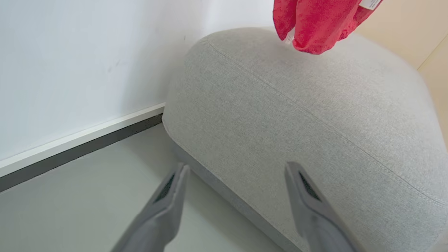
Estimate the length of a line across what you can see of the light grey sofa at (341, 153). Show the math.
Actual size ≈ 52.8 cm
Edges: (205, 37), (440, 237)
Size in pixels = sqrt((440 - 205)^2 + (237 - 37)^2) = 309 px
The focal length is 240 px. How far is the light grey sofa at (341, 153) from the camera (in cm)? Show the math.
Depth = focal length * actual size / size in pixels = 240 * 52.8 / 309 = 41.0 cm
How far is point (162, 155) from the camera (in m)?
0.639
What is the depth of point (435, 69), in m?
1.280
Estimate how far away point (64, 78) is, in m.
0.406
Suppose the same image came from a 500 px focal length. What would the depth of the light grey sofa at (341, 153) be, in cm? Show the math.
Depth = focal length * actual size / size in pixels = 500 * 52.8 / 309 = 85.4 cm
